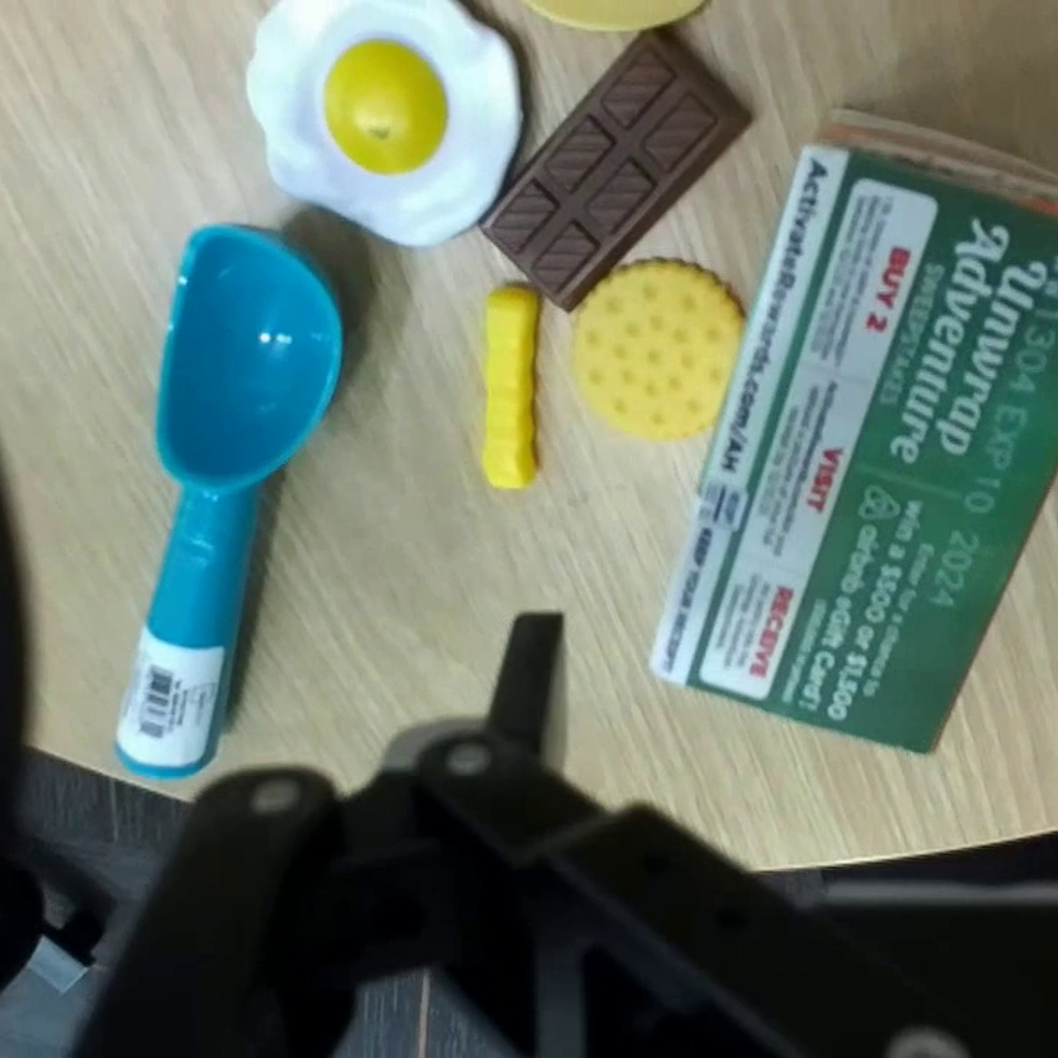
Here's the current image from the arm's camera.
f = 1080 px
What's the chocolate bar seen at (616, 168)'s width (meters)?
about 0.032 meters
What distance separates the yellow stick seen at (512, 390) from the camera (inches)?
about 11.2 inches
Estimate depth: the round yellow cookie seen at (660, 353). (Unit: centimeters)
about 27.9 centimeters
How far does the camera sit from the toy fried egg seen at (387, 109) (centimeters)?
about 26.0 centimeters
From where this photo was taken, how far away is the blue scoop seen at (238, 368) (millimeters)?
about 284 millimeters
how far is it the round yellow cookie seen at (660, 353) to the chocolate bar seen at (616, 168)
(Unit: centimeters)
about 4.7 centimeters
